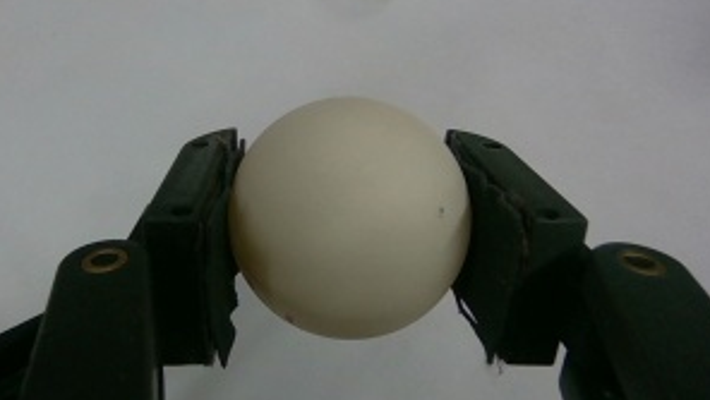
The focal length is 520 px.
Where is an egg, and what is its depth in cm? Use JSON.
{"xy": [351, 197], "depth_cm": 7.6}
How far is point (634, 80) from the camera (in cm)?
22.9
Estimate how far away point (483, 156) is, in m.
0.09
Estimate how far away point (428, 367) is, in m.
0.17
